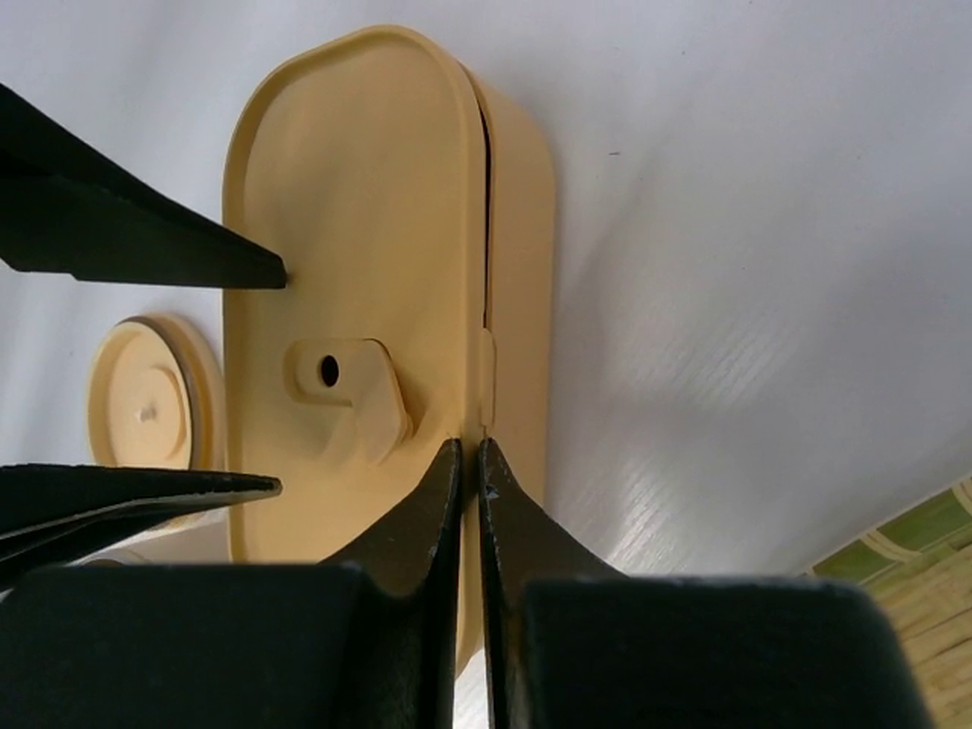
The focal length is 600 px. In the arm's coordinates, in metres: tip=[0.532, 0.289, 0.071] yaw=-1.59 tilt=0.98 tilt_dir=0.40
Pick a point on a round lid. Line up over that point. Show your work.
Round lid: pixel (157, 416)
Going straight down, the gripper lands at: (530, 436)
Gap right in the picture ≈ -0.218 m
Gap up in the picture ≈ -0.006 m (measured parallel to the ground, though from here the point appears above the landing spot)
Picture right, in the arm's axes = (cos(yaw), sin(yaw)) = (cos(-1.59), sin(-1.59)) = (-0.019, -1.000)
Picture up, in the arm's axes = (-sin(yaw), cos(yaw)) = (1.000, -0.019)
Move = gap right × picture right + gap up × picture up = -0.218 × (-0.019, -1.000) + (-0.006) × (1.000, -0.019) = (-0.002, 0.218) m
New position = tip + move = (0.532, 0.289) + (-0.002, 0.218) = (0.530, 0.507) m
Distance to move = √((-0.002)² + 0.218²) = 0.218 m
Lined up to begin with (within 0.02 m)? 0.218 ≥ 0.02, so no
